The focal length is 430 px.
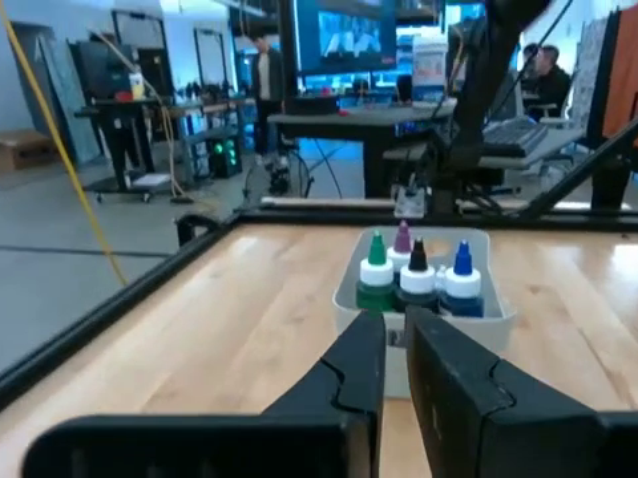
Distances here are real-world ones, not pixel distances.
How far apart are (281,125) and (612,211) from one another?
93.8cm

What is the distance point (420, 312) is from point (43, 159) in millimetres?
6949

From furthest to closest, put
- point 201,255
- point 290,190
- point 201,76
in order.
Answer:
point 201,76 > point 290,190 > point 201,255

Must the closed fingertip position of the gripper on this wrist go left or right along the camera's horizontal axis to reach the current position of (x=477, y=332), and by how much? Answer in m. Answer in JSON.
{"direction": "right", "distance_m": 0.097}

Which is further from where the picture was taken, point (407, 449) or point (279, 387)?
point (279, 387)

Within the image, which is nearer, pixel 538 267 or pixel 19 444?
pixel 19 444

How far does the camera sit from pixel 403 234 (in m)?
0.37

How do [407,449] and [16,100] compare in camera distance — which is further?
[16,100]

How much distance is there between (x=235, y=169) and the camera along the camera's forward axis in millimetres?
5150

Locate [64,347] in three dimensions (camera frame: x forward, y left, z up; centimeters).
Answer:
(44.0, 25.0, -10.7)

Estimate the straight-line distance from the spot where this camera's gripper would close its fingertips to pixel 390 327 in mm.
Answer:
219

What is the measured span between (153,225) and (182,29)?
2650mm

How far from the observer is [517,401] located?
2.30 inches

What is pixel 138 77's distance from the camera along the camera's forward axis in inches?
163.72

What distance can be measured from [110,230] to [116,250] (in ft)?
1.74

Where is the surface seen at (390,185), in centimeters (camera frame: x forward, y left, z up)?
(115.6, -19.4, 14.5)

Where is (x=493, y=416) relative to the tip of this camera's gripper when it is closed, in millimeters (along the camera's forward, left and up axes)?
(-53, -5, -4)

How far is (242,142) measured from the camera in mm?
5280

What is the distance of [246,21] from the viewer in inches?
202.75

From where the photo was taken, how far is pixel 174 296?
0.55m

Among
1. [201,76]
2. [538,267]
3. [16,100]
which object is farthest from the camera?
[16,100]

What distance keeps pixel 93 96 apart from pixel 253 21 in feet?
7.12

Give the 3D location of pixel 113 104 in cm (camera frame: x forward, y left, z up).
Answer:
(408.9, 187.4, 123.8)

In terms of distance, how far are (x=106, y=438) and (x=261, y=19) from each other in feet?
19.29

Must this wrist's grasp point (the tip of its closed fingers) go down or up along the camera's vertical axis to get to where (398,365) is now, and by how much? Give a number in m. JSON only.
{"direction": "down", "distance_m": 0.079}

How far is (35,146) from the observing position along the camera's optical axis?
18.992ft

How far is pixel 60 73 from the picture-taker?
4.80 metres
